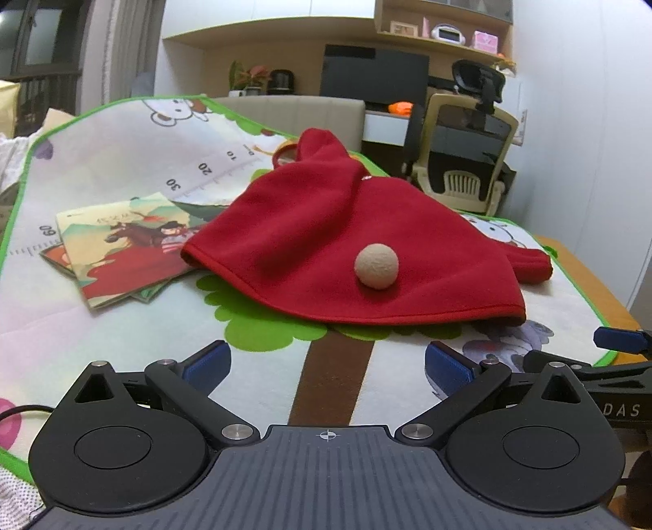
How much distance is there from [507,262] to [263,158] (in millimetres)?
705

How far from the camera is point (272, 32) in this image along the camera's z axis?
1560mm

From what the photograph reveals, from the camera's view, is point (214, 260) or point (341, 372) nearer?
point (341, 372)

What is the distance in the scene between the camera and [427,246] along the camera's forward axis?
1.082ft

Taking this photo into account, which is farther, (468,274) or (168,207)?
(168,207)

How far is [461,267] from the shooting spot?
11.22 inches

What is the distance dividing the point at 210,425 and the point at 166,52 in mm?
2477

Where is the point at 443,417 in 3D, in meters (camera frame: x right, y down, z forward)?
(0.029, 0.036, 0.065)

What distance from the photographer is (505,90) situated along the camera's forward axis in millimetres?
1364

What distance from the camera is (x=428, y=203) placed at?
416 millimetres

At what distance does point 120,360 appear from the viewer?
177 millimetres

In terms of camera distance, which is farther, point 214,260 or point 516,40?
point 516,40

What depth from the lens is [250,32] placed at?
1543 mm

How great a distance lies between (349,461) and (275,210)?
325mm

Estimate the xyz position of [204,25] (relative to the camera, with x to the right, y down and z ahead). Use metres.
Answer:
(-0.800, -1.596, 1.399)

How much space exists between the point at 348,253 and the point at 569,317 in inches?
11.15

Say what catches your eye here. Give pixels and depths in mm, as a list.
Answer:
- office chair (465,159): 1224 mm
- cartoon play mat (102,163): 440 mm
- red fleece garment (326,244): 338 mm
- beige pom-pom (376,266): 269 mm

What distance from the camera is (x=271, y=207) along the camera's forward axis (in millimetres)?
353
